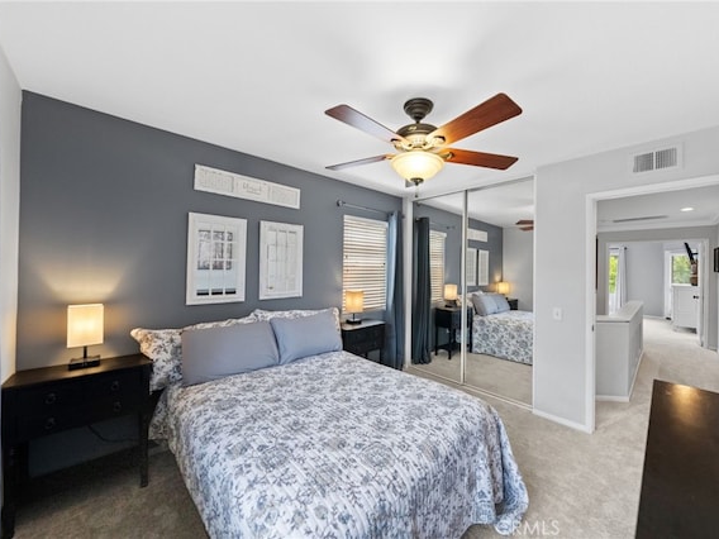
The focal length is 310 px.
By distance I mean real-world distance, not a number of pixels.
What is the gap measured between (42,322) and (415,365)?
3.92m

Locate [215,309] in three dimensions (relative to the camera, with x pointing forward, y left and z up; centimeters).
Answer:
(297, 131, -37)

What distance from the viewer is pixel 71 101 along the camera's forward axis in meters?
2.31

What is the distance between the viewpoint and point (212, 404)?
1955 mm

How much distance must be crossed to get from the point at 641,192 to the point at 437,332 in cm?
301

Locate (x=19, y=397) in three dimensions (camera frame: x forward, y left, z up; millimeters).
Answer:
(1842, 1861, -707)

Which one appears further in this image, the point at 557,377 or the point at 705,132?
the point at 557,377

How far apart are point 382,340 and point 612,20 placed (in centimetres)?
336

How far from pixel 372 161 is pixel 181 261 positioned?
1846 millimetres

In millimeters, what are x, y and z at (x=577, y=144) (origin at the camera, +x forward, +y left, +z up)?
(2612, -1892, 1076)

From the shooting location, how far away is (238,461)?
143 centimetres

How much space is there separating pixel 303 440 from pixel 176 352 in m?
1.44

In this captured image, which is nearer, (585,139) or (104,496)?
(104,496)

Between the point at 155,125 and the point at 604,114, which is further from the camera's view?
the point at 155,125

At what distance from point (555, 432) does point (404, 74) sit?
319 cm

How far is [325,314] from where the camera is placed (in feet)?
10.4

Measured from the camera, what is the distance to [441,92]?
6.38 ft

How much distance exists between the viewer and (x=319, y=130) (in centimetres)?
257

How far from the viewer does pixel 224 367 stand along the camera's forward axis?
2.38m

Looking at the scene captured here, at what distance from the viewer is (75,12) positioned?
1501 millimetres

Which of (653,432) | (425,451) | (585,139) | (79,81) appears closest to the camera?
(653,432)

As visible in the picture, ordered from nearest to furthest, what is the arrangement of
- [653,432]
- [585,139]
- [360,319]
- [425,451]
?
[653,432]
[425,451]
[585,139]
[360,319]

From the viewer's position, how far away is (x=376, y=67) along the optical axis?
174 centimetres
